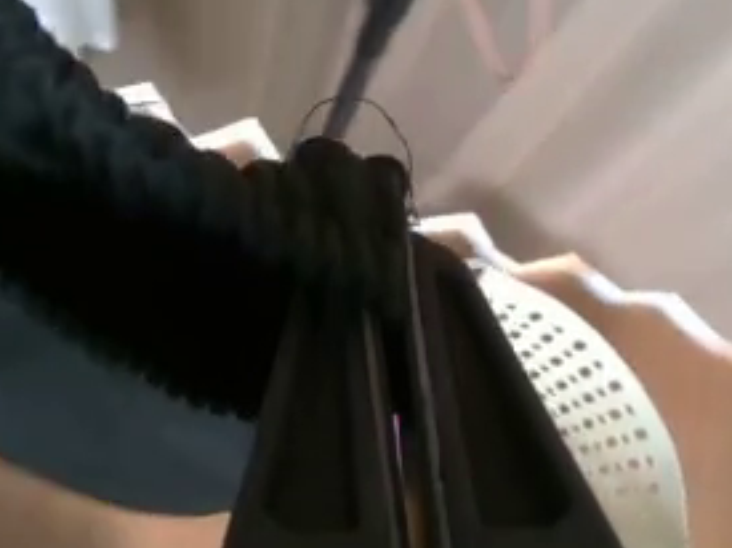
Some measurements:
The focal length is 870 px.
What's the range from the camera to the point at (586, 59)? Answer: 3.4 ft.
Would you say the point at (483, 222) sits under 6.8 ft away from the camera? Answer: Yes.
Would the point at (637, 89) be more than 5 ft from the camera in this shot? Answer: No.
Could you work out the distance between the point at (586, 59) and the point at (262, 62)? Answer: 1.5 ft.
Please compute the straight-line distance between the point at (307, 115) and the point at (533, 227). Answer: 1.3 ft.
Estimate the real-world distance between the point at (483, 222) and the point at (637, 89). Answer: 1.4 ft.
Distance of the point at (307, 78) from the lens? Answer: 4.1 ft.
